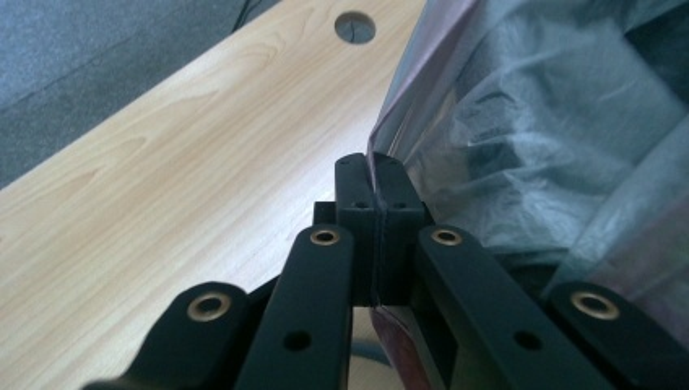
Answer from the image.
(1) Which one is deeper in the image, the spot at (135,138) or the spot at (369,371)?
Solution: the spot at (135,138)
(2) Which is at a greater distance from the camera, the spot at (112,275) or the spot at (49,64)?
Solution: the spot at (49,64)
(3) For this image, determine the depth of the spot at (346,75). Measure in cm.
Solution: roughly 38.8 centimetres
(4) Please report the distance between the lens and the spot at (73,312). Measure in cm.
Solution: roughly 28.8 centimetres
(5) Find the depth of the spot at (83,369). Measure in cm.
Solution: roughly 27.6 centimetres
